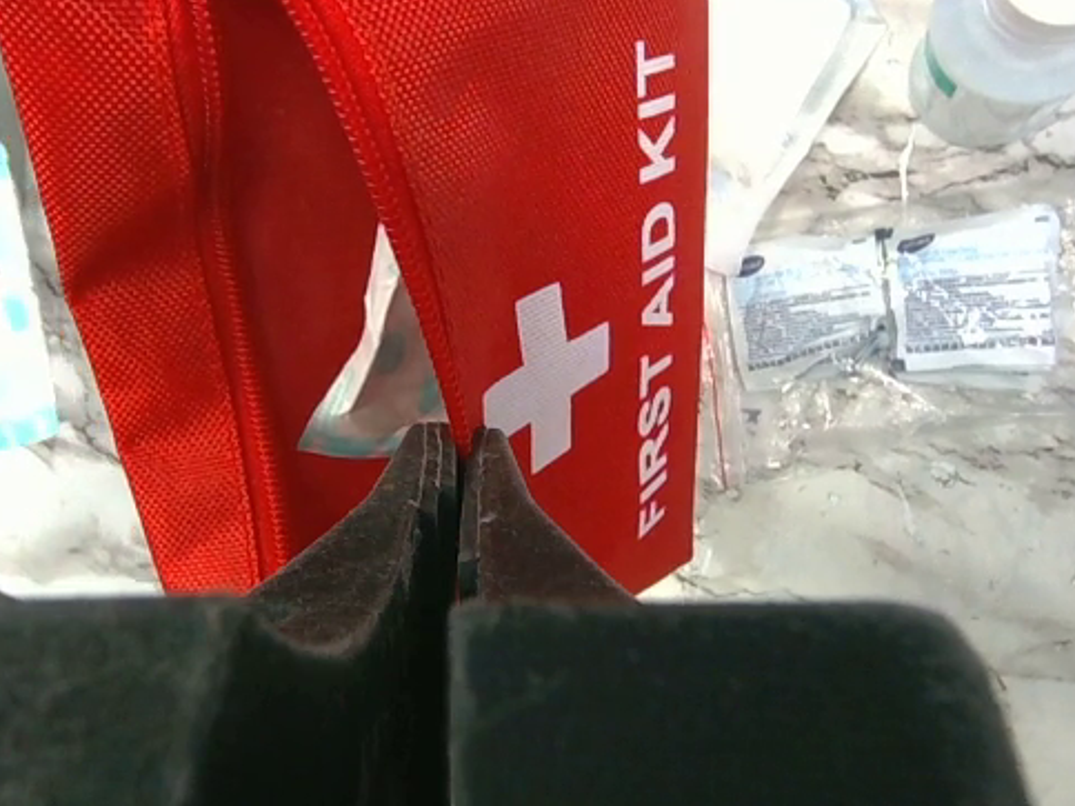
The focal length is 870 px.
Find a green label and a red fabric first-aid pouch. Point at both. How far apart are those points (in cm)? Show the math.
Green label: pixel (947, 85), depth ≈ 23.8 cm
Red fabric first-aid pouch: pixel (449, 54), depth ≈ 12.1 cm
Difference across the image ≈ 13.4 cm
Depth difference = 23.8 - 12.1 = 11.7 cm
Distance = sqrt(difference across the image^2 + depth difference^2) = sqrt(13.4^2 + 11.7^2) = 17.8 cm
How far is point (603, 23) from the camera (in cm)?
14.3
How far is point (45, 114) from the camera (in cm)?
12.3
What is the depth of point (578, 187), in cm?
14.9
